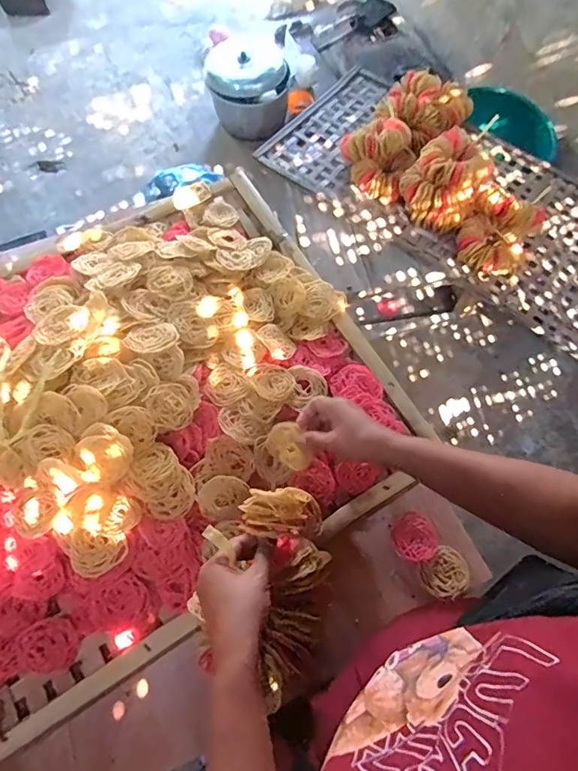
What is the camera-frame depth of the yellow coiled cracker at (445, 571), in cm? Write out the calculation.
Edge pixels: (444, 544), (444, 599)
Physical size across the view ≈ 7.2 cm
Size in the image = 599 - 544 = 55 px
Focal length ≈ 480 px
Depth = focal length * physical size / size in the image = 480 * 7.2 / 55 = 62.8 cm
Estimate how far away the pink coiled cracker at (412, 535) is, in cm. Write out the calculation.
Edge pixels: (400, 516), (429, 560)
Physical size across the view ≈ 7.0 cm
Size in the image = sqrt((429 - 400)^2 + (560 - 516)^2) = 53 px
Depth = focal length * physical size / size in the image = 480 * 7.0 / 53 = 63.4 cm
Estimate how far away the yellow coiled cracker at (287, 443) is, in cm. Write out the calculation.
Edge pixels: (279, 423), (300, 471)
Physical size across the view ≈ 6.9 cm
Size in the image = sqrt((300 - 279)^2 + (471 - 423)^2) = 52 px
Depth = focal length * physical size / size in the image = 480 * 6.9 / 52 = 63.7 cm
